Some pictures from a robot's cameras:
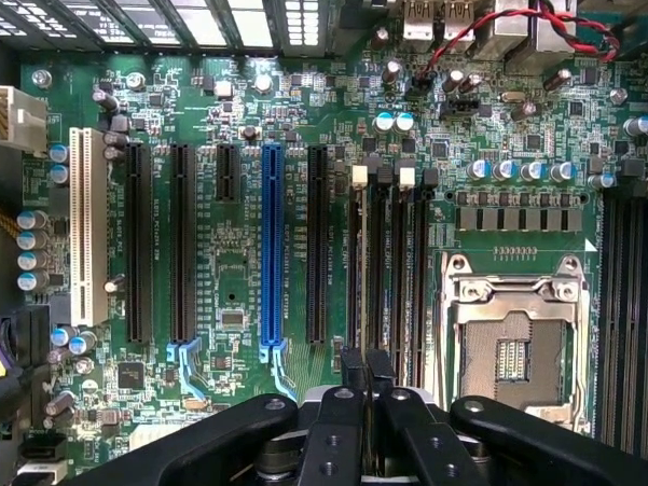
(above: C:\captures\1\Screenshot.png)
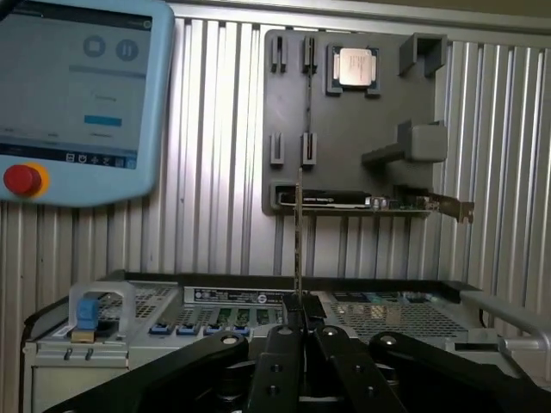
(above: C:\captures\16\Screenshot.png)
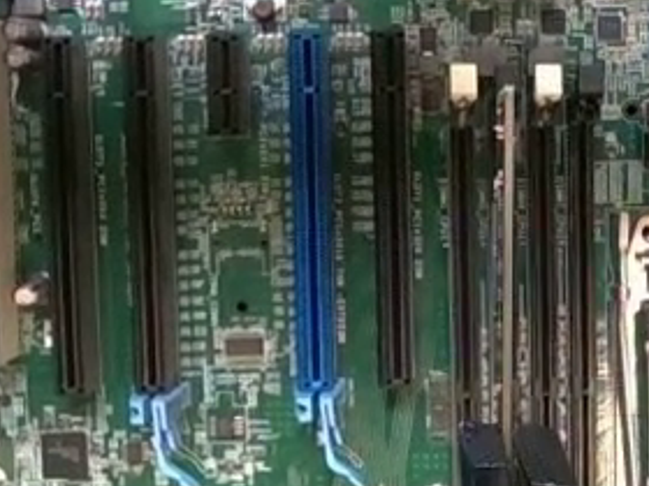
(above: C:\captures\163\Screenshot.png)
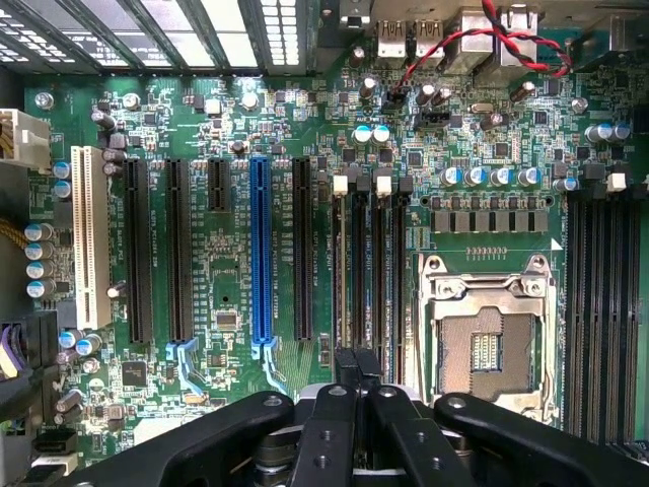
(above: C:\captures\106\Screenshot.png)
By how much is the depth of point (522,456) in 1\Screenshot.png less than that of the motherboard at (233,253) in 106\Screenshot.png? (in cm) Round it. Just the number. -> 11
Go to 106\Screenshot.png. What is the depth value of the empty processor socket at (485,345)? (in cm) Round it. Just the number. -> 21
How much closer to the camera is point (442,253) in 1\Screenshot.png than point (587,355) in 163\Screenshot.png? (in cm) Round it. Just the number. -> 3
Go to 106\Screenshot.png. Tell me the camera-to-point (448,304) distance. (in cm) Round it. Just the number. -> 21
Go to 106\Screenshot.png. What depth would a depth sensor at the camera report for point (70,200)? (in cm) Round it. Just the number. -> 19
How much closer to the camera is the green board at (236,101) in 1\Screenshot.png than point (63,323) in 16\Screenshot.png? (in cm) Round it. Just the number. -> 6
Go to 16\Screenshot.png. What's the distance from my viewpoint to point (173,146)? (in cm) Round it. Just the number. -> 40
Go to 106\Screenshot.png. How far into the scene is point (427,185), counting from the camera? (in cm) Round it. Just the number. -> 21
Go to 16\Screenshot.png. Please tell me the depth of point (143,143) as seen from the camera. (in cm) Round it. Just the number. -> 36
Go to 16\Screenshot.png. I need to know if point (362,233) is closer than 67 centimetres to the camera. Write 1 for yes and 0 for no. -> 1
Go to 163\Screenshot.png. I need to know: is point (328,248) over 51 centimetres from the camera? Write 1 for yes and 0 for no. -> 0
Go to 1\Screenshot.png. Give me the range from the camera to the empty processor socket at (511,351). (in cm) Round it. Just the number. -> 20
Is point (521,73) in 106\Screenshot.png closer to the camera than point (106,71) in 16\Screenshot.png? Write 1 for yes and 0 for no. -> 1
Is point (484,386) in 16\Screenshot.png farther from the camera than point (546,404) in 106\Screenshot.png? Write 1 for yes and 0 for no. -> 0
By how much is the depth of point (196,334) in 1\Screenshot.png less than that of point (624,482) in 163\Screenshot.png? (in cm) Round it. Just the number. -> 4
